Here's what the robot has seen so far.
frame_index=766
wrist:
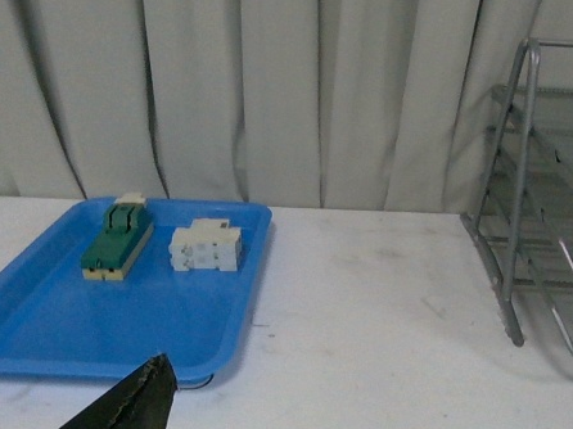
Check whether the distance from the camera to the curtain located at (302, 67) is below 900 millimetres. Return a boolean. true
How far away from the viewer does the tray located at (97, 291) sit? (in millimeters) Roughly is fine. roughly 570 millimetres
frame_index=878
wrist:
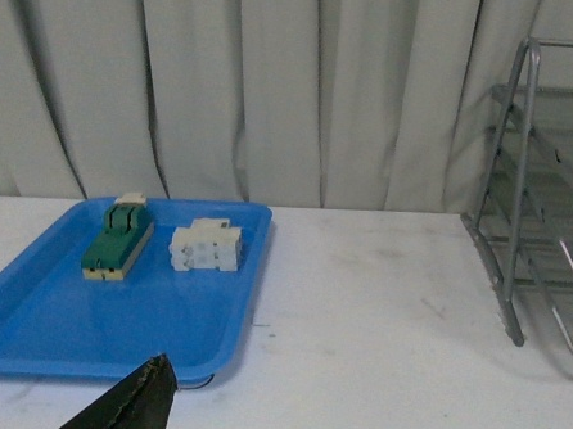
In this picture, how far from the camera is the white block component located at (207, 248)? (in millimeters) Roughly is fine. roughly 579 millimetres
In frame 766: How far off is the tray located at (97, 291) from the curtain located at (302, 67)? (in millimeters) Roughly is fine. roughly 350 millimetres
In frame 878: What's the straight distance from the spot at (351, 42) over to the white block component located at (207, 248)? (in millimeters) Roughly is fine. roughly 291 millimetres
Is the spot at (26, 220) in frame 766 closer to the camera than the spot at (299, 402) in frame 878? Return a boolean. false
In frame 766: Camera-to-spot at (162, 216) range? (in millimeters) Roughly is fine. roughly 703 millimetres
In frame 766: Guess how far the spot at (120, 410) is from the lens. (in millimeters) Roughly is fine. roughly 80 millimetres
